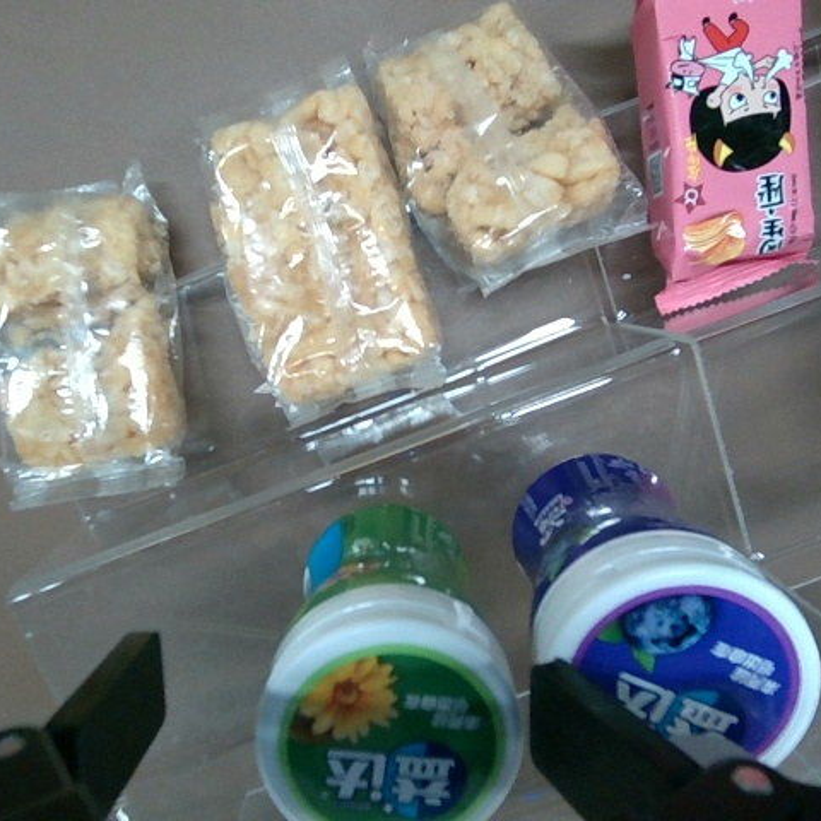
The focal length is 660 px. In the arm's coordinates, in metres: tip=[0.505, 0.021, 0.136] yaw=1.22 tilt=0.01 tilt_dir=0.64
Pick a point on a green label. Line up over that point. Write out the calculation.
Green label: pixel (392, 734)
Where the gripper would land: (361, 637)
Offset right in the image ≈ 0.007 m
Offset up in the image ≈ -0.008 m
Image right, in the arm's axes = (cos(yaw), sin(yaw)) = (cos(1.22), sin(1.22)) = (0.344, 0.939)
Image up, in the arm's axes = (-sin(yaw), cos(yaw)) = (-0.939, 0.344)
Move = offset right × image right + offset up × image up = 0.007 × (0.344, 0.939) + (-0.008) × (-0.939, 0.344) = (0.010, 0.004) m
New position = tip + move = (0.505, 0.021) + (0.010, 0.004) = (0.515, 0.025) m
Length of the move = √(0.010² + 0.004²) = 0.011 m
Lined up before the move (within 0.02 m)? 0.011 < 0.02, so yes
